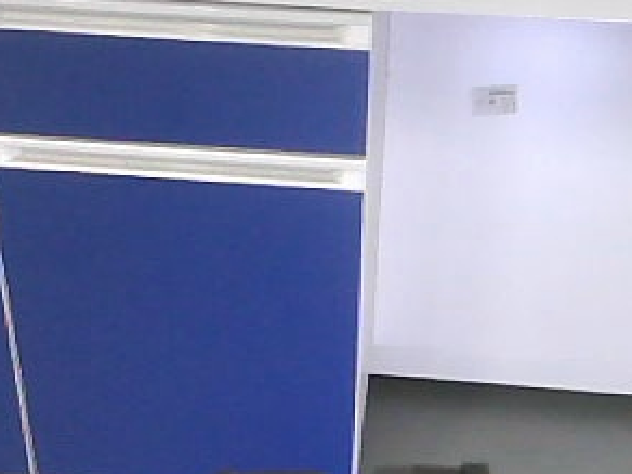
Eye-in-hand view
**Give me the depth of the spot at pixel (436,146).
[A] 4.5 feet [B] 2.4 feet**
[A]

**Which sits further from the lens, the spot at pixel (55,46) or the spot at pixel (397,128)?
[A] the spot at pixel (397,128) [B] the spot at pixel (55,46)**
[A]

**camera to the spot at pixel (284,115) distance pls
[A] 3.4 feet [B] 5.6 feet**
[A]

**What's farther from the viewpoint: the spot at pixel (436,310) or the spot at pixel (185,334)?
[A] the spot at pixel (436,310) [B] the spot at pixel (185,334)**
[A]

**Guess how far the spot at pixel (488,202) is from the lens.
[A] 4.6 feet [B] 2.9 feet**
[A]

